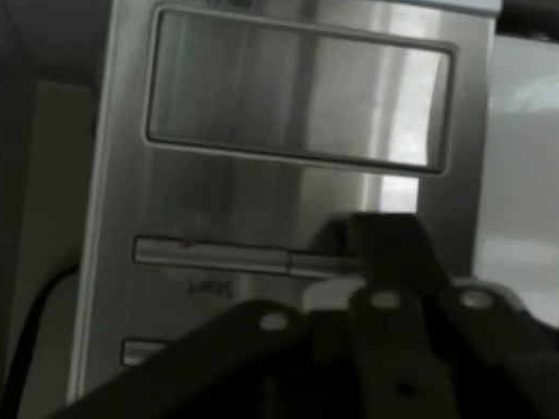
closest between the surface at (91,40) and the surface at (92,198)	the surface at (92,198)
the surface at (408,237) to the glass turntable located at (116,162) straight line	can't see any glass turntable
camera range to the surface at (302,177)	7 inches
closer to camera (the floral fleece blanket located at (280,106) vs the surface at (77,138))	can't see any floral fleece blanket
